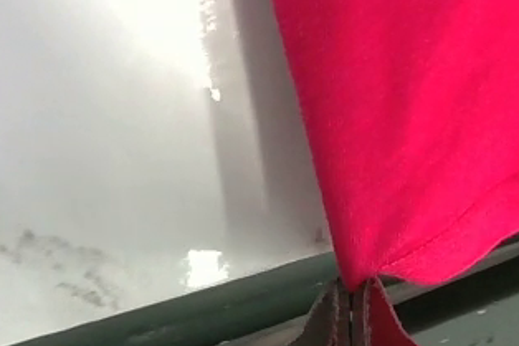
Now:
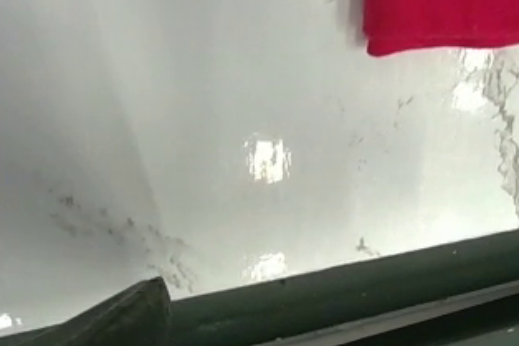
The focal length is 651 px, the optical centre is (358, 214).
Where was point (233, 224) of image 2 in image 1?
[164, 226]
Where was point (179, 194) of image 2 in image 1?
[91, 196]
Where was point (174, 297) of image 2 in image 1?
[95, 318]
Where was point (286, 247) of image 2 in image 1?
[231, 247]
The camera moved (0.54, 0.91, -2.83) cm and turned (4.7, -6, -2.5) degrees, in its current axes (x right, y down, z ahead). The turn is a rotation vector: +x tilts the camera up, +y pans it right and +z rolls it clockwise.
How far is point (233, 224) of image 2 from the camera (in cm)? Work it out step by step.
In image 1: (164, 226)
Lens distortion: small
Without the rotation = (164, 226) rotated by (-4.7, 6, 2.5) degrees = (234, 272)
Parallax in y = 272 − 224 = 48 px
Pixels from centre = 272 − 214 = 58 px
Depth = (focal length × move down − pixels from centre × move ahead) ÷ parallax = (651 × 0.91 − 58 × (-2.83)) ÷ 48 = (592.41 − (-164.14)) ÷ 48 = 756.55 ÷ 48 = 15.8 cm
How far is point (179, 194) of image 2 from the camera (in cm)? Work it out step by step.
In image 1: (91, 196)
Lens distortion: small
Without the rotation = (91, 196) rotated by (-4.7, 6, 2.5) degrees = (167, 239)
Parallax in y = 239 − 194 = 45 px
Pixels from centre = 239 − 214 = 25 px
Depth = (focal length × move down − pixels from centre × move ahead) ÷ parallax = (651 × 0.91 − 25 × (-2.83)) ÷ 45 = (592.41 − (-70.75)) ÷ 45 = 663.16 ÷ 45 = 14.7 cm
